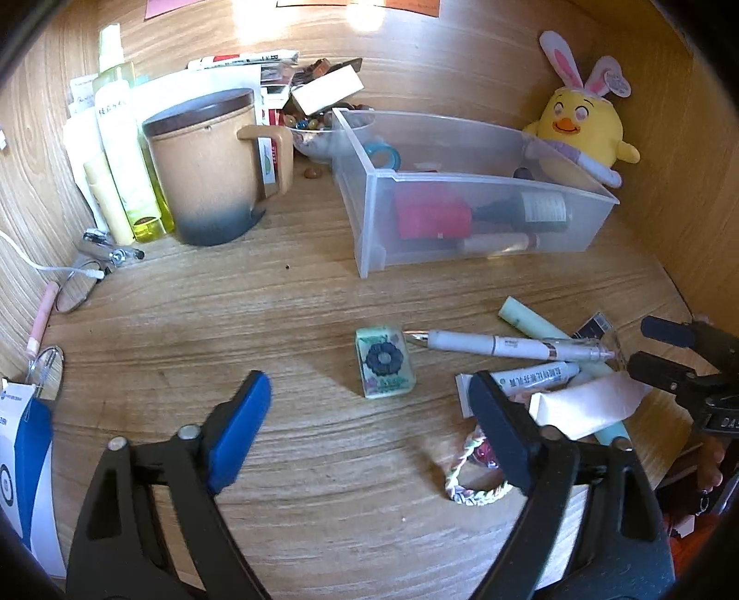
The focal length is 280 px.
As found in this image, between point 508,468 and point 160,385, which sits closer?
point 508,468

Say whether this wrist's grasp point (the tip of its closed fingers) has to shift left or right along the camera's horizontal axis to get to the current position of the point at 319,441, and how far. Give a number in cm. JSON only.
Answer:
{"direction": "left", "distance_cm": 2.4}

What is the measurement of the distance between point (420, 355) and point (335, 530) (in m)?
0.105

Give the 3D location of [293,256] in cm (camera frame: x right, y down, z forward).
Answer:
(-5.6, -3.1, 20.4)

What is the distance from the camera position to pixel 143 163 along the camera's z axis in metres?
0.158

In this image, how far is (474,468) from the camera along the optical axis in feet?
0.379

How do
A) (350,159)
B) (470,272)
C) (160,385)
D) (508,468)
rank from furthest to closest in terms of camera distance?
(470,272), (350,159), (160,385), (508,468)

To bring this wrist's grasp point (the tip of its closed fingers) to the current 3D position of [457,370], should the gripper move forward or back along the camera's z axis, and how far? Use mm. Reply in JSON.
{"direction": "forward", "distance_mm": 22}

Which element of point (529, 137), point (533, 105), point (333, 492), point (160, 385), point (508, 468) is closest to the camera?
point (508, 468)

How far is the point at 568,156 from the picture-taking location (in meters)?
0.279

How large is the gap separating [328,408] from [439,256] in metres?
0.132

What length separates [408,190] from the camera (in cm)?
14.8

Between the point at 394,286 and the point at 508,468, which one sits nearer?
the point at 508,468

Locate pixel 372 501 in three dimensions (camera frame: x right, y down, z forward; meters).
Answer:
(0.001, 0.092, 0.105)

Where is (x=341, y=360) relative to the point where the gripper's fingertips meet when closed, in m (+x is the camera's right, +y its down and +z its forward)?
(-0.015, -0.001, 0.022)

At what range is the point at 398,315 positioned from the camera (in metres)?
0.176

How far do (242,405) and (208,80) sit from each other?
245 mm

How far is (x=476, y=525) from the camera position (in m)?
0.096

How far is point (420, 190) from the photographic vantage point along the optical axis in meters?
0.150

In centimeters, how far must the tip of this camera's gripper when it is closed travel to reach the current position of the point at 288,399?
4.5

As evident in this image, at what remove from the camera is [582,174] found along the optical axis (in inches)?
8.71

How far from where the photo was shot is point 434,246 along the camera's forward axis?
193mm

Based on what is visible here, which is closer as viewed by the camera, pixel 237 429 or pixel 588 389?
pixel 237 429

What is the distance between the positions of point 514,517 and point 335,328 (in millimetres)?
148

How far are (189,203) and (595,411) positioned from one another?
0.292m

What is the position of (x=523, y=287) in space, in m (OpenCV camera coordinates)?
(0.121, -0.008, 0.199)

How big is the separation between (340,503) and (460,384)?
0.087 metres
